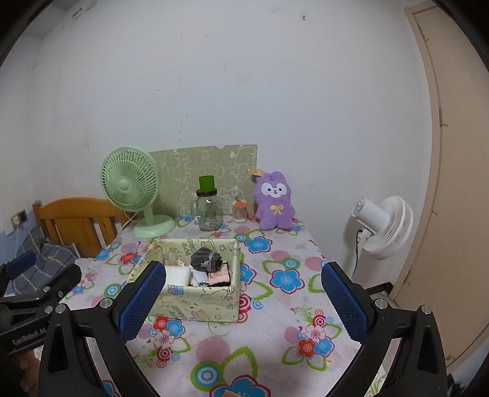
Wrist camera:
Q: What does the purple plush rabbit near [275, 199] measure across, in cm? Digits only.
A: 12.4
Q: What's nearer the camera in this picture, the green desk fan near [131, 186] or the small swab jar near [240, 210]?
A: green desk fan
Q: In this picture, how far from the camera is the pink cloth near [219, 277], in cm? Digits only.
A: 33.5
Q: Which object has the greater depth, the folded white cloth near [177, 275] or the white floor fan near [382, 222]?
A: white floor fan
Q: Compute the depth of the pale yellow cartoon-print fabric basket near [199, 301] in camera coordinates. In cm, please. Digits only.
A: 27.4
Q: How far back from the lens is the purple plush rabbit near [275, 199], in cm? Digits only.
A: 63.4
